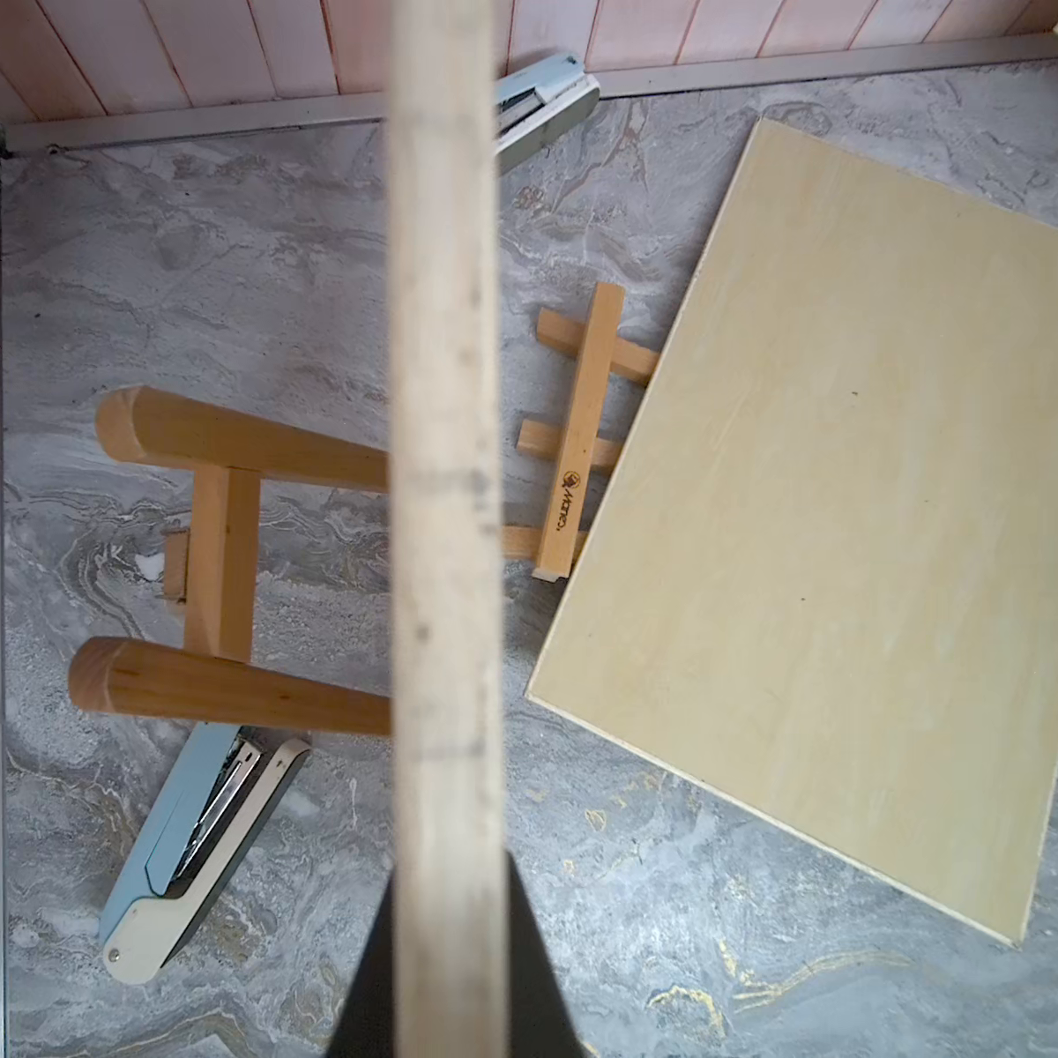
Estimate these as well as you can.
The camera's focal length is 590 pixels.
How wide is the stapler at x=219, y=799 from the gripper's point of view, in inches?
2.4 in
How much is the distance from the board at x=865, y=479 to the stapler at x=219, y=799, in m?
0.431 m
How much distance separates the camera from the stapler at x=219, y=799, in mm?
360 mm
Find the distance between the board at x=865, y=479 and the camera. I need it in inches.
14.1 in
